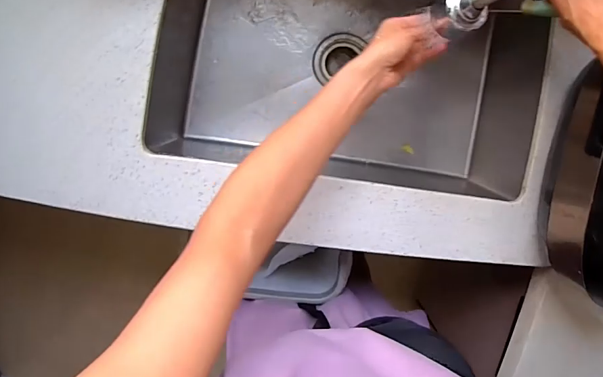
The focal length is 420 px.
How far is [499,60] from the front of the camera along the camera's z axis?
2.382ft

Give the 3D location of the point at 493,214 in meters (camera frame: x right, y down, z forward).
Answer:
(0.277, 0.038, 0.557)

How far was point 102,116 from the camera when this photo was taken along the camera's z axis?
0.52 m

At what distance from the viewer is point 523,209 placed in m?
0.56

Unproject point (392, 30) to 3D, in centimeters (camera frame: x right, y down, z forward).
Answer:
(10.0, -18.4, 45.1)

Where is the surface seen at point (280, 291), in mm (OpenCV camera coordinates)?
(-38, 173, 690)

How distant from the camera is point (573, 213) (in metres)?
0.41

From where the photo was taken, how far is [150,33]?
19.46 inches

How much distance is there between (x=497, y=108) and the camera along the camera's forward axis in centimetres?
74.6

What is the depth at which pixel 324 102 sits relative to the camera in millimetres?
403

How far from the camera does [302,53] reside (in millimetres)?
728

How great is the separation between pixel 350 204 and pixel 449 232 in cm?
15.0

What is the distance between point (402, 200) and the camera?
54.9cm
